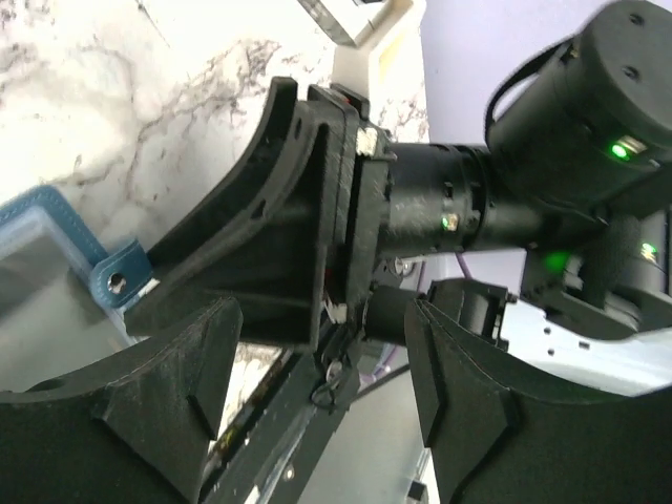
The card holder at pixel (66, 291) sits 120 millimetres from the gripper's fingertips.
